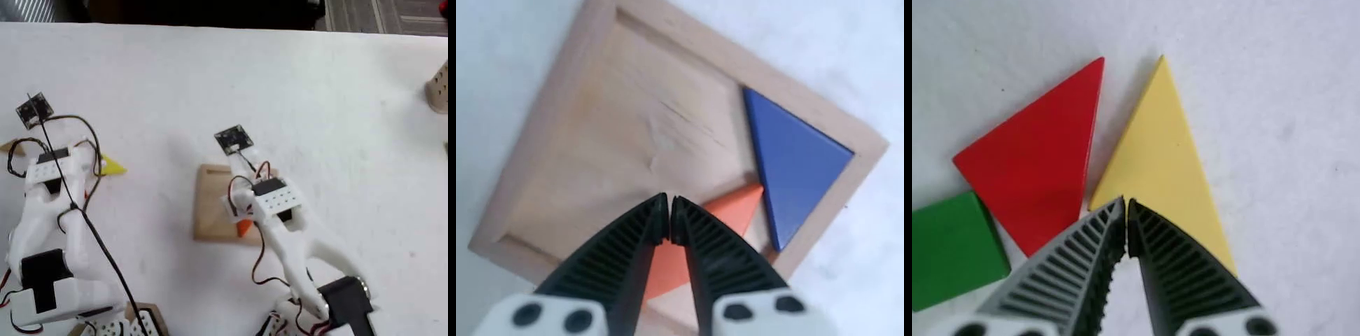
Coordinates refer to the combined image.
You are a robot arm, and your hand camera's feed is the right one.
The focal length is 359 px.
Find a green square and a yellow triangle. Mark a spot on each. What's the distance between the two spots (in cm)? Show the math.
Green square: at (944, 248), depth ≈ 12.2 cm
Yellow triangle: at (1162, 153), depth ≈ 13.3 cm
Difference across the image ≈ 8.1 cm
Depth difference = 13.3 − 12.2 = 1.1 cm
Total distance = √(difference across the image² + depth difference²) = √(8.1² + 1.1²) = 8.2 cm
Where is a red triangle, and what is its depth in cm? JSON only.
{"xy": [1039, 171], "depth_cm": 12.8}
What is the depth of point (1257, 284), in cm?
15.0
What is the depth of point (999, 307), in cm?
8.3
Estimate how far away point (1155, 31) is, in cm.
13.8
